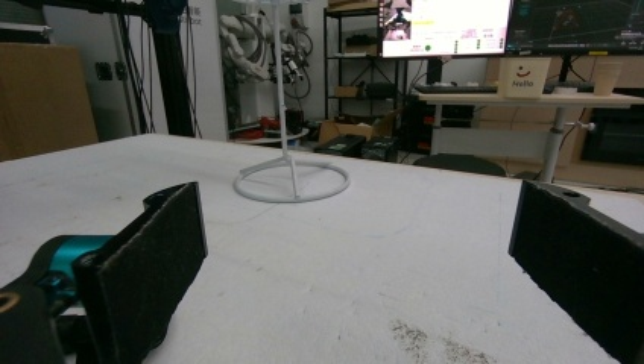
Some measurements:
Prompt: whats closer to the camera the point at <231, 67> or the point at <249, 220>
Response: Should be the point at <249, 220>.

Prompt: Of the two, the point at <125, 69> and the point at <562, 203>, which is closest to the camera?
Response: the point at <562, 203>

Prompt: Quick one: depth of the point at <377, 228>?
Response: Somewhere near 0.29 m.

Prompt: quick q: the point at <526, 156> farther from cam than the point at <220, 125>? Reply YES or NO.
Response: NO

